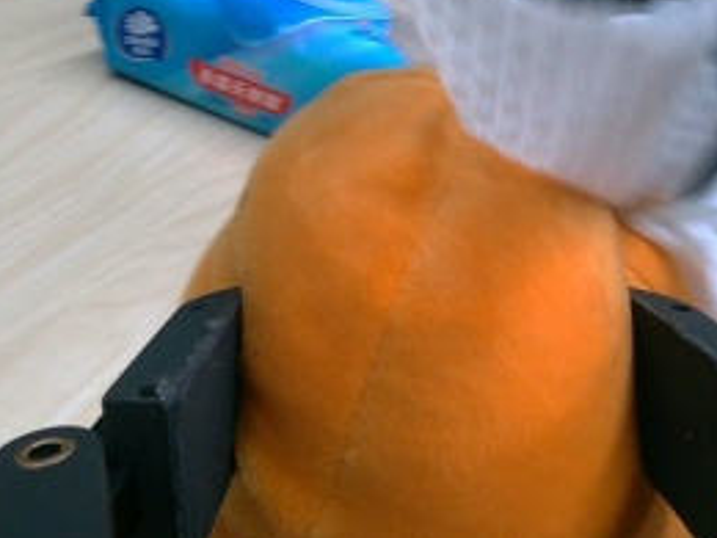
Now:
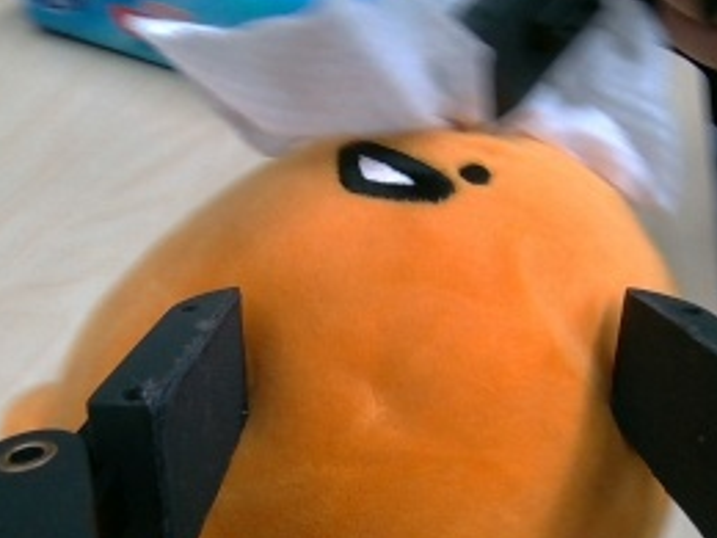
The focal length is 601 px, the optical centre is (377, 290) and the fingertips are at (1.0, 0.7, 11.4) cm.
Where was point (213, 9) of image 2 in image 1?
[287, 71]
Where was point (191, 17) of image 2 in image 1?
[266, 77]
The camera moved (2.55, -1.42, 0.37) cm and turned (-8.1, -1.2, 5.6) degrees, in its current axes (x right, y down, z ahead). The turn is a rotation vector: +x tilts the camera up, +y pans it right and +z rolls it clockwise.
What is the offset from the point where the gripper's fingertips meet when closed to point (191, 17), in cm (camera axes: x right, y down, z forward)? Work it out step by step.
Match in image 1: (266, 77)
Lens distortion: small
Without the rotation = (266, 77) rotated by (8.1, 1.2, -5.6) degrees = (247, -11)
Parallax in x = 247 - 191 = 56 px
Pixels from centre = 247 - 377 = -130 px
Depth = (focal length · move right - pixels from centre · move ahead) / parallax = (601 · 2.55 - (-130) · 0.37) / 56 = (1532.55 - (-48.1)) / 56 = 1580.65 / 56 = 28.2 cm
Right of the camera = (x - centre x) · depth / focal length = (191 - 377) · 28.2 / 601 = -8.7 cm
Down from the camera = (y - centre y) · depth / focal length = (17 - 290) · 28.2 / 601 = -12.8 cm
Offset = (right, down, depth) - fingertips = (-8.7, -12.8, 28.2) - (1.0, 0.7, 11.4) = (-9.7, -13.5, 16.8) cm
Between the fingers? no
